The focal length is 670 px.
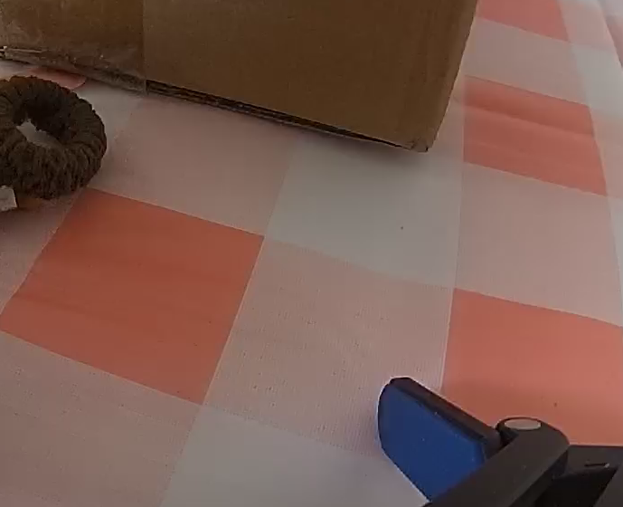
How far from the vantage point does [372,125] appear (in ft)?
0.697

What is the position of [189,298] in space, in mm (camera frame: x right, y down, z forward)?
(-31, 12, 173)

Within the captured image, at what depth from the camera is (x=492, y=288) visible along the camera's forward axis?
193 millimetres

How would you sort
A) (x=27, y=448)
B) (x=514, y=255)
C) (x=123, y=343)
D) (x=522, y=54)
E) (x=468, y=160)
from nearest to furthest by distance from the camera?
1. (x=27, y=448)
2. (x=123, y=343)
3. (x=514, y=255)
4. (x=468, y=160)
5. (x=522, y=54)

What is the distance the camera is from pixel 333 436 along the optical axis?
155 mm

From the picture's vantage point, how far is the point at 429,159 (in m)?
0.225

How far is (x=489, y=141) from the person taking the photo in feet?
0.781

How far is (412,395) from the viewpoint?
0.442 ft

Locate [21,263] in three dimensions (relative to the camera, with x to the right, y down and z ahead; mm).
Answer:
(-77, 3, 169)

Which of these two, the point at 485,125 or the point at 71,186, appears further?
the point at 485,125

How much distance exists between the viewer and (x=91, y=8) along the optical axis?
0.200 meters

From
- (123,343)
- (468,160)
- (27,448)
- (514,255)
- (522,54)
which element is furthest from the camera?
(522,54)

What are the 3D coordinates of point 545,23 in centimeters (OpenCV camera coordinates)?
(12.2, -11.1, 31.2)

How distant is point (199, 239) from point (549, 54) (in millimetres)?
197

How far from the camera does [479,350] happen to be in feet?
0.583

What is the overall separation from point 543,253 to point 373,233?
0.056m

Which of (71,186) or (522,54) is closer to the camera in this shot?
(71,186)

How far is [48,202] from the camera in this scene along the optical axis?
18.5 centimetres

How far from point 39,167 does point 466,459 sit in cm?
13.1

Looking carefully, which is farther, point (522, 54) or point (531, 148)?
point (522, 54)

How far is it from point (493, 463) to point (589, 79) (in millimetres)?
247

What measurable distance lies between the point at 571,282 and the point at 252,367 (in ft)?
0.339
